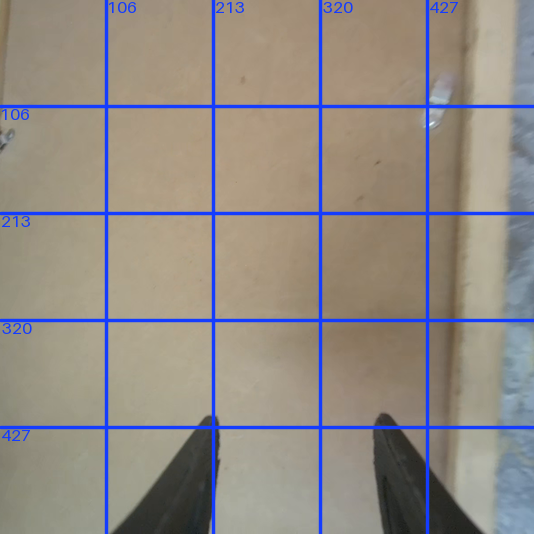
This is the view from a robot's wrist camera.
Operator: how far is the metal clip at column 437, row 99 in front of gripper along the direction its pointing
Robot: 91 millimetres
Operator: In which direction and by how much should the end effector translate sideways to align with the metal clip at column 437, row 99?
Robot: 67 millimetres right
